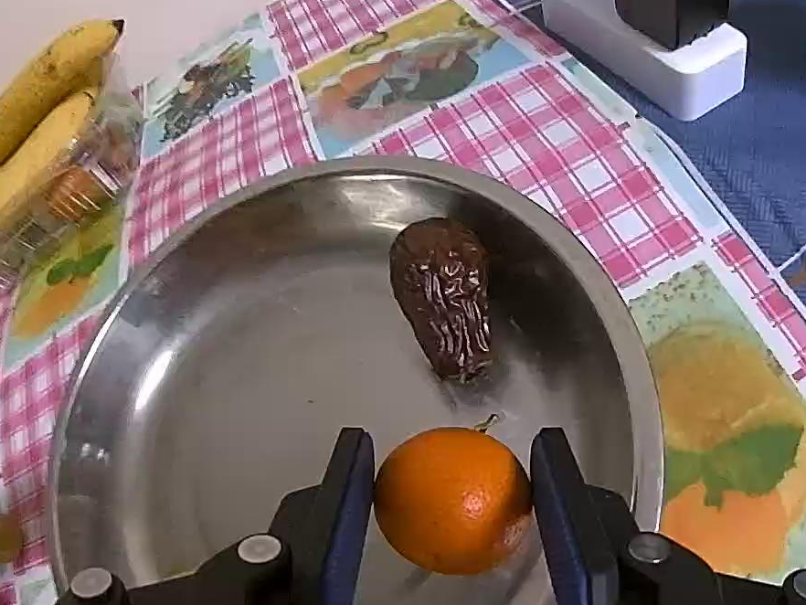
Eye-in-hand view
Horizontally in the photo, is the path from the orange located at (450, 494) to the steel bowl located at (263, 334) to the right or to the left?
Left.
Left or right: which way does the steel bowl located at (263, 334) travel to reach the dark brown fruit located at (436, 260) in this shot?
Right.
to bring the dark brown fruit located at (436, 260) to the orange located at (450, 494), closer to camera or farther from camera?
Closer.
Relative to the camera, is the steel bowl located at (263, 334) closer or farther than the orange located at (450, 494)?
Farther.
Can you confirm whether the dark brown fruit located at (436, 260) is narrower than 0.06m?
Yes.
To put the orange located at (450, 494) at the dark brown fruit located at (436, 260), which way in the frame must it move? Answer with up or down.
Up.
